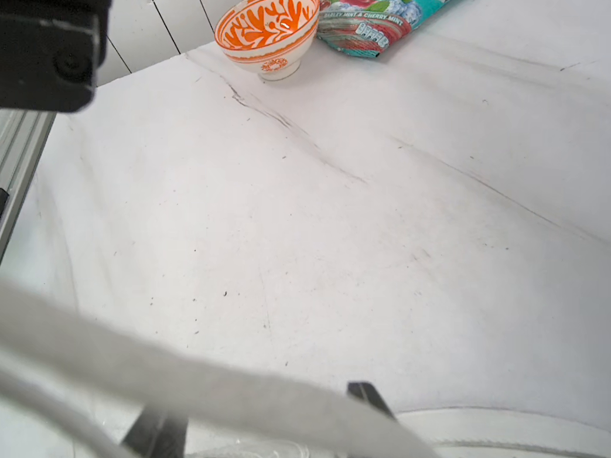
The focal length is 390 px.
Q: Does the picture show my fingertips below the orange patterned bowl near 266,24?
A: Yes.
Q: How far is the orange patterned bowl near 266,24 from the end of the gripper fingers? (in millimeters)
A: I'd put it at 417 millimeters.
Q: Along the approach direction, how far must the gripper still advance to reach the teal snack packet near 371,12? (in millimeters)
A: Still 377 millimeters.
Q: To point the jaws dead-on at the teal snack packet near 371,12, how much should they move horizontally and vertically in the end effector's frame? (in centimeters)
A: Go 10.9 centimeters to the right and 5.1 centimeters up.
